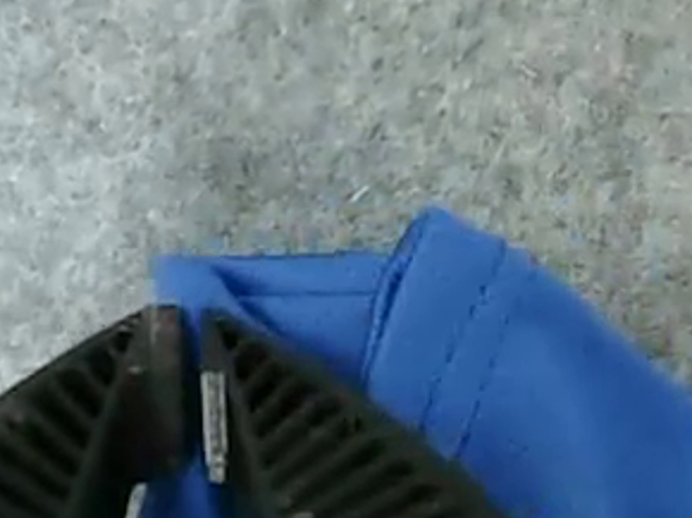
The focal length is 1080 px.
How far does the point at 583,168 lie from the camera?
5.61 inches

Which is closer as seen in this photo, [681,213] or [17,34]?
[17,34]

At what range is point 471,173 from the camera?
5.47 inches

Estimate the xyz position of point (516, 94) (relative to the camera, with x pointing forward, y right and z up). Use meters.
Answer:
(0.138, 0.021, 0.021)

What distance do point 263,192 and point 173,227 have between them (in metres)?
0.012

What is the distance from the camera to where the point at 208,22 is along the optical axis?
126mm

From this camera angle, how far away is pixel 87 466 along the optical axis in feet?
0.335

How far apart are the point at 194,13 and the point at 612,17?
53 mm

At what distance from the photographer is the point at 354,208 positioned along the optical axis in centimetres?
13.6

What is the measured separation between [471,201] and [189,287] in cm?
3.7

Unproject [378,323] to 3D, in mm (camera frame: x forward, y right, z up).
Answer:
(130, 4, -8)

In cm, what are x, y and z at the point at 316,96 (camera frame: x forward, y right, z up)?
(13.2, -0.4, 2.0)

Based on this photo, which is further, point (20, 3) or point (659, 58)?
point (659, 58)

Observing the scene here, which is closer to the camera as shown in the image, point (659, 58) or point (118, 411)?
point (118, 411)

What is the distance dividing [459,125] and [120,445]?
0.057 metres

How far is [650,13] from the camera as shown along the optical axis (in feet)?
0.459

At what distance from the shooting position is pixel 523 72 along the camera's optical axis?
13.8cm

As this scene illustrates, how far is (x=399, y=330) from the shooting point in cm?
13.0

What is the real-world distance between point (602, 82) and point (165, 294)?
61mm

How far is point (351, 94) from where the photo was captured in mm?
133
